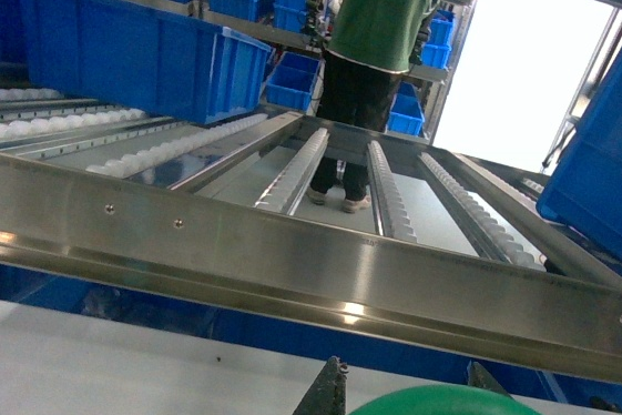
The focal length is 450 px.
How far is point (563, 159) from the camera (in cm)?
60.5
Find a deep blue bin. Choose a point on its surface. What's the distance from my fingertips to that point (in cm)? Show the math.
Where the fingertips would meet: at (401, 374), depth ≈ 10.1 cm
Deep blue bin: at (102, 50), depth ≈ 77.2 cm
Forward = object depth − fingertip depth = 77.2 − 10.1 = 67.1 cm
Right of the fingertips ≈ -46.3 cm
Down from the fingertips ≈ -41.4 cm
Total distance = √(forward² + right² + down²) = √(67.1² + (-46.3)² + (-41.4)²) = 91.4 cm
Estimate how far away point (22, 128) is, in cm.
51.9
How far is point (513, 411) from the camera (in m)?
0.078
